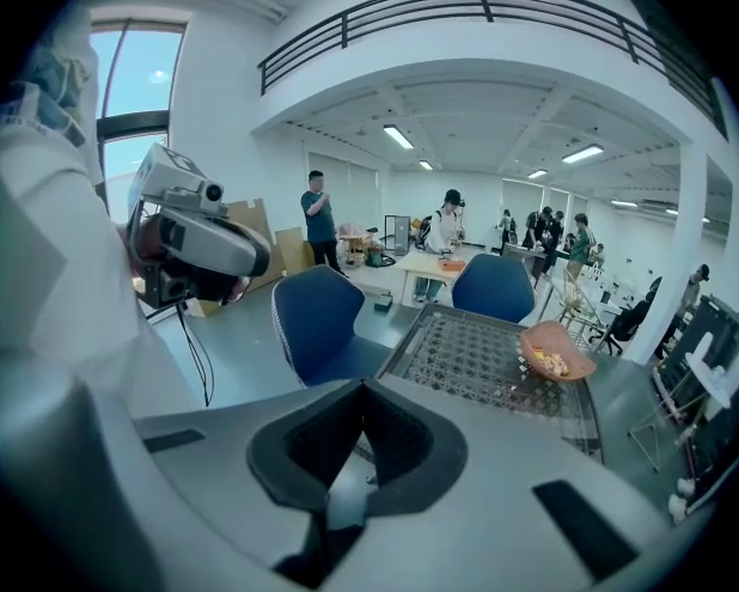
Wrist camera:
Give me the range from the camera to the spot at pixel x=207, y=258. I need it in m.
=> 0.102 metres
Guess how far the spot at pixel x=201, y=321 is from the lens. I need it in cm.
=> 180.3 centimetres
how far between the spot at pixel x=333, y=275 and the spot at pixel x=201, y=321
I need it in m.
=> 2.306 metres
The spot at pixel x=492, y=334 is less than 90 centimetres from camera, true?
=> yes
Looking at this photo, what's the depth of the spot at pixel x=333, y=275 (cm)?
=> 74.1 centimetres
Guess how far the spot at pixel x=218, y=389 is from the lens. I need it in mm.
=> 1064 millimetres
